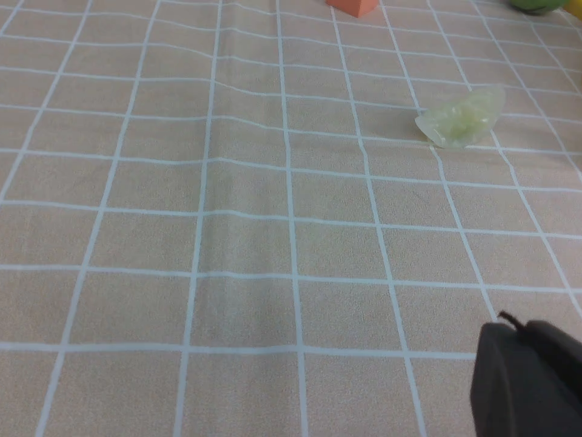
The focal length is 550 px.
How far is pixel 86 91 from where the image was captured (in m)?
0.350

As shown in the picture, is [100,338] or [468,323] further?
[468,323]

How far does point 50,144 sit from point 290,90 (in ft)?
0.523

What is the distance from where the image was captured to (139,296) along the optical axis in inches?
9.78

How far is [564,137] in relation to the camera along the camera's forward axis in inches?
15.14

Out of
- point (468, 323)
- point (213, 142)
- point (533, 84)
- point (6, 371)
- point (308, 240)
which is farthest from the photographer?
point (533, 84)

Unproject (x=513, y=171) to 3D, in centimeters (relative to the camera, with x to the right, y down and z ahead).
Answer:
(14.3, -3.0, 34.9)

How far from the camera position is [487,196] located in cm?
32.9

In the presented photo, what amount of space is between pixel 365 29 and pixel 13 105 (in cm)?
27.8

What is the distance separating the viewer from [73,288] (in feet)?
0.811

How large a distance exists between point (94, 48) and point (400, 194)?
235 mm

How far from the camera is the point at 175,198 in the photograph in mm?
294

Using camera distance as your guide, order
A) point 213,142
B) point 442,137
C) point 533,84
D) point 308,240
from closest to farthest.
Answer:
point 308,240, point 213,142, point 442,137, point 533,84

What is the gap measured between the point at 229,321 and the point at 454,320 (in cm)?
10.7

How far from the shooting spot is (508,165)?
1.158 feet

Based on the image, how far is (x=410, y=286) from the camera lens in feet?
0.892

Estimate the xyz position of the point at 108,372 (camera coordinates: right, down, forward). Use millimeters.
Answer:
(-73, 62, 222)

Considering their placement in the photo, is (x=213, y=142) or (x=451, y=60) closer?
(x=213, y=142)

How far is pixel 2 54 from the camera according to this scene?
1.205ft

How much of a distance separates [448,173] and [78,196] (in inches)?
8.48

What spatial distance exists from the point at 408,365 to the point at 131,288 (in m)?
0.130

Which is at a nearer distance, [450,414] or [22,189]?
[450,414]

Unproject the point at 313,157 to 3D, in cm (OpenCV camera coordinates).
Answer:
(1.4, -3.7, 33.3)
